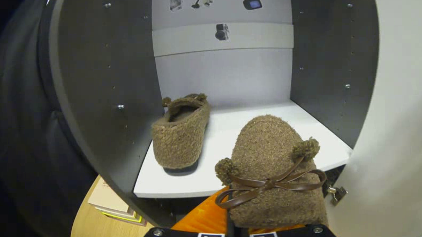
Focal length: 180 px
The range from the camera to the open shoe cabinet located at column 102, row 54 is 16.9 centimetres.
From the lens, the surface at column 130, row 84 is about 25.5 centimetres away.
The scene depth at the surface at column 257, row 95 is 43.8 centimetres.
The surface at column 283, row 30 sits 35.0 centimetres from the camera.
From the viewpoint of this photo, the surface at column 93, row 110 is 15.7 centimetres away.
Looking through the camera, the surface at column 169, row 44 is about 36.5 centimetres away.
The camera sees the surface at column 110, row 209 at a depth of 36.1 centimetres.
